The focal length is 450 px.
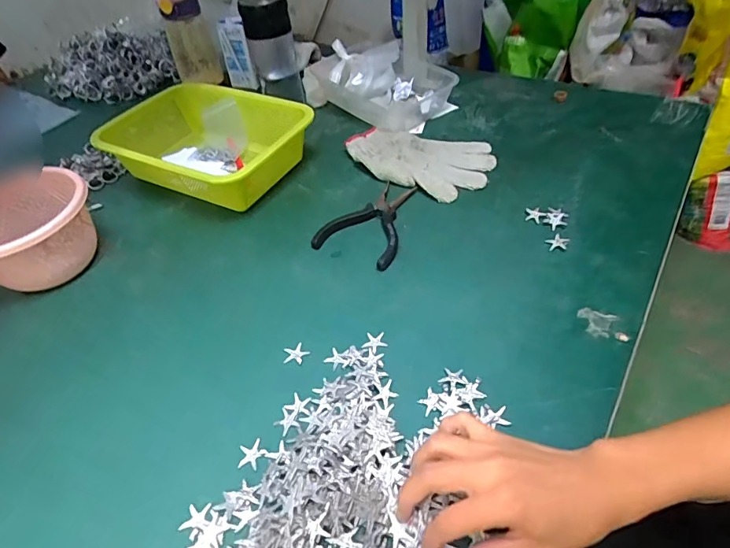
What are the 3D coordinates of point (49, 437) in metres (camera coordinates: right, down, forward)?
(-0.276, 0.143, 0.393)

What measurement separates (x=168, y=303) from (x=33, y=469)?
0.185m

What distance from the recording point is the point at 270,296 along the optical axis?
0.478 meters

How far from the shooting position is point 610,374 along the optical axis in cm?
37.9

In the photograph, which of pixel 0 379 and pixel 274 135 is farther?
pixel 274 135

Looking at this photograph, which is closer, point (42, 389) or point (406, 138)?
point (42, 389)

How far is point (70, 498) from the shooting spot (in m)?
0.360

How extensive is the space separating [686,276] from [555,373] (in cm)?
132.3

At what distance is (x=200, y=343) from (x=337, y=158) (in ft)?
1.134

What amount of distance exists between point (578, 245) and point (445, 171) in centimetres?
19.7

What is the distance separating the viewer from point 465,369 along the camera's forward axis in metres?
0.391

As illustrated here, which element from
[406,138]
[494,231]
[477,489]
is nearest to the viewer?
[477,489]

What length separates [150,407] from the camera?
1.338 ft

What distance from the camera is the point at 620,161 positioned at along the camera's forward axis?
23.43 inches

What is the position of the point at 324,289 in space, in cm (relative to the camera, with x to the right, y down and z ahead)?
(-4.3, 1.6, 48.2)

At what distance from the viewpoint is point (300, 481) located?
327 mm

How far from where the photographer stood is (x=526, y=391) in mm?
375

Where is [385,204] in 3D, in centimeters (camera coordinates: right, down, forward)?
(2.5, -8.6, 55.7)

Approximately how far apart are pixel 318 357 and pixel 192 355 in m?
0.129

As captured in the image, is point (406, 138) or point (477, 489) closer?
point (477, 489)

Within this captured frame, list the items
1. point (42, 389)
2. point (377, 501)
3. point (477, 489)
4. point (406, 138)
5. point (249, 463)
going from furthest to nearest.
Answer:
point (406, 138) → point (42, 389) → point (249, 463) → point (377, 501) → point (477, 489)

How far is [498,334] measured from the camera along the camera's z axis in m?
0.422

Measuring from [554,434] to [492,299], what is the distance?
148 mm
